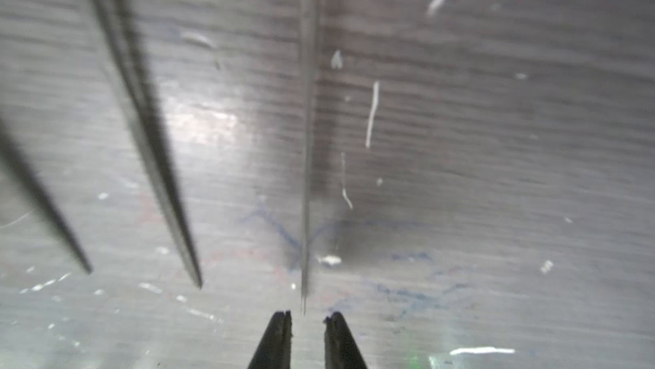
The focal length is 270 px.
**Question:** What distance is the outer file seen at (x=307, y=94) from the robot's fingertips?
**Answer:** 7.4 centimetres

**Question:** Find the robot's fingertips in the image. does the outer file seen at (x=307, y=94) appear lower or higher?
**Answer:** higher

